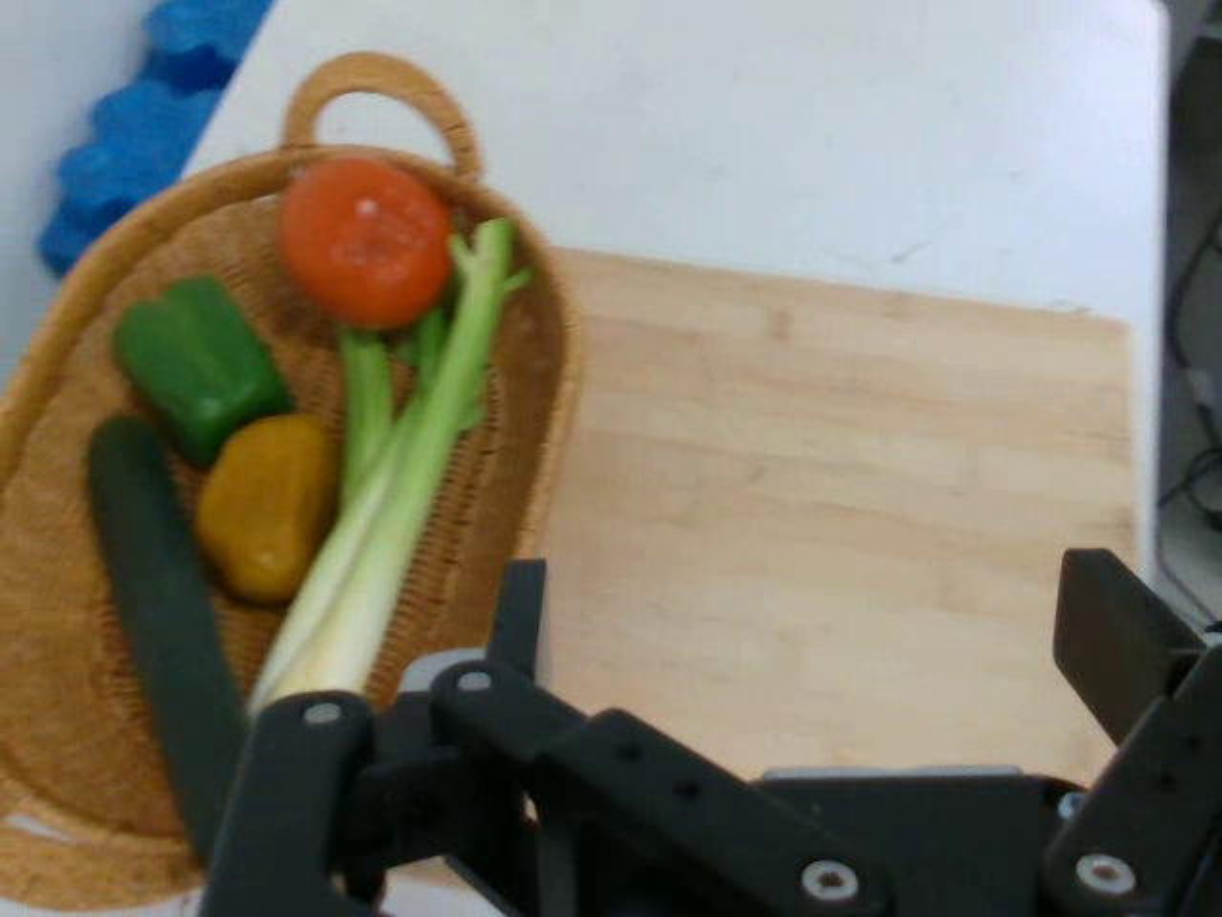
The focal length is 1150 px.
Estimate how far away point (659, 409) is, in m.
0.62
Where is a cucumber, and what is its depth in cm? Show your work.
Pixel: (159, 587)
Edge pixels: (128, 648), (215, 621)
Span in the image = sqrt((215 - 128)**2 + (648 - 621)**2) = 91 px
True span ~ 3.7 cm
Depth = focal length * true span / span in the image = 1150 * 3.7 / 91 = 46.8 cm
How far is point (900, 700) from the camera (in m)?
0.55
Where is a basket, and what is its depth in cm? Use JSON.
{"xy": [83, 772], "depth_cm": 51.4}
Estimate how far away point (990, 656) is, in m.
0.56
